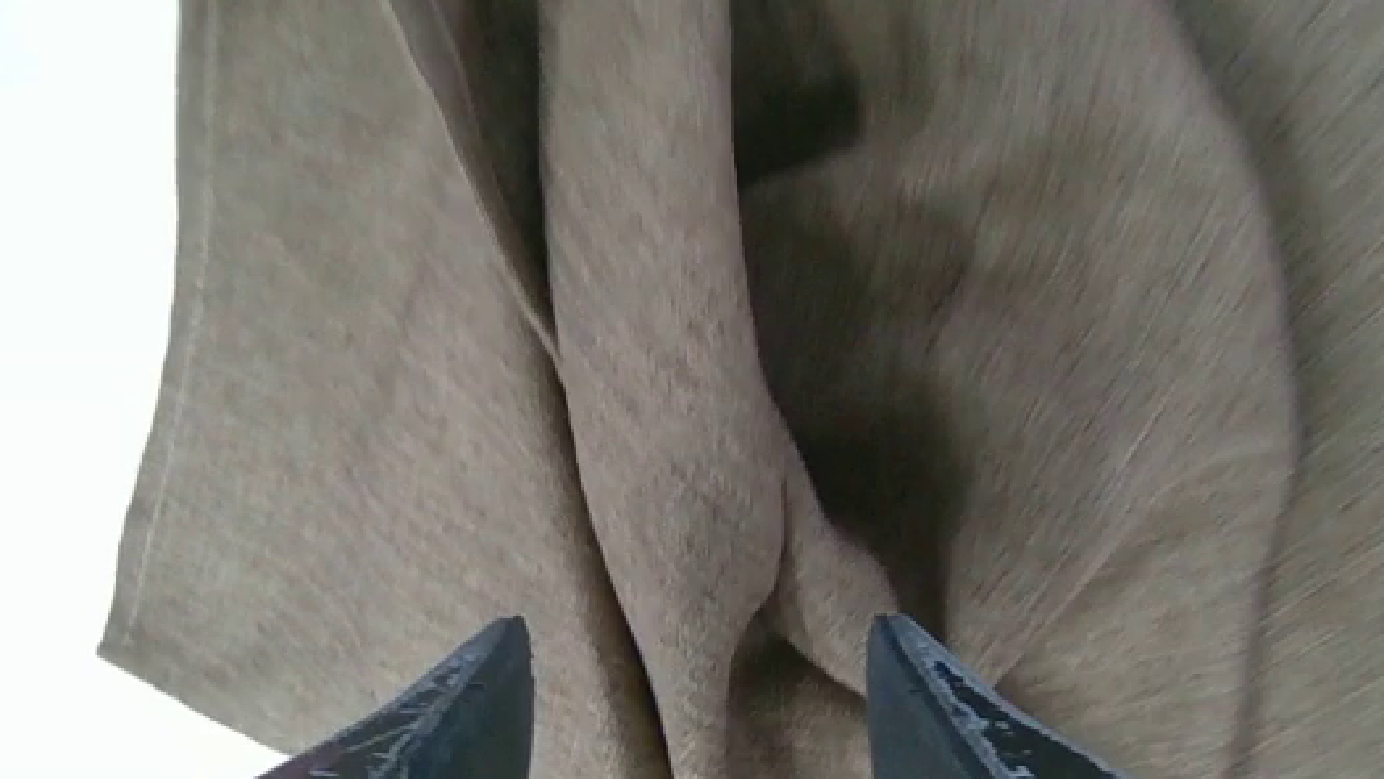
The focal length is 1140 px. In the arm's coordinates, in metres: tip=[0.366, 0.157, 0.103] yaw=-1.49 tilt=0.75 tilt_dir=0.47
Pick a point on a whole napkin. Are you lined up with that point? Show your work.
Whole napkin: at (840, 235)
Where the gripper would land if it went straight down: (811, 542)
Offset right in the picture ≈ -0.001 m
Offset up in the picture ≈ 0.054 m
Picture right, in the arm's axes = (cos(yaw), sin(yaw)) = (cos(-1.49), sin(-1.49)) = (0.081, -0.997)
Picture up, in the arm's axes = (-sin(yaw), cos(yaw)) = (0.997, 0.081)
Move = offset right × picture right + offset up × picture up = -0.001 × (0.081, -0.997) + 0.054 × (0.997, 0.081) = (0.054, 0.005) m
Goal = tip + move = (0.366, 0.157) + (0.054, 0.005) = (0.420, 0.162) m
Distance to move = √(0.054² + 0.005²) = 0.054 m
Lined up (within 0.02 m)? 0.054 ≥ 0.02, so no
